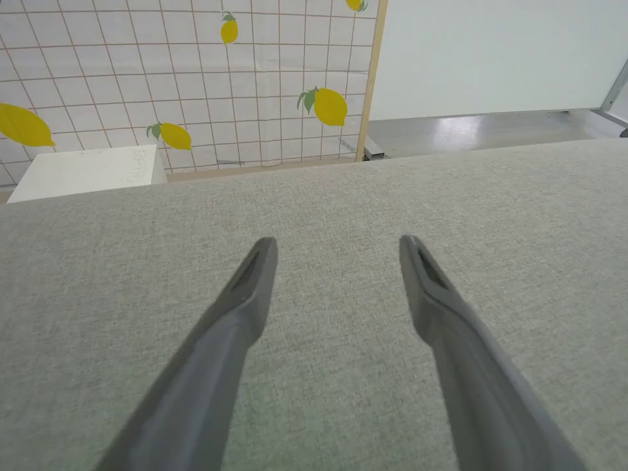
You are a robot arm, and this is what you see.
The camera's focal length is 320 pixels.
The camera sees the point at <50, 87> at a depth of 21.3 in.
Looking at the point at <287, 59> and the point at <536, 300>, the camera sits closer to the point at <536, 300>.
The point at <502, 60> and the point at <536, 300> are 43.0 in apart.
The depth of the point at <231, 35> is 22.2 in.
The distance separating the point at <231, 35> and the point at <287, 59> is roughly 4.4 in.
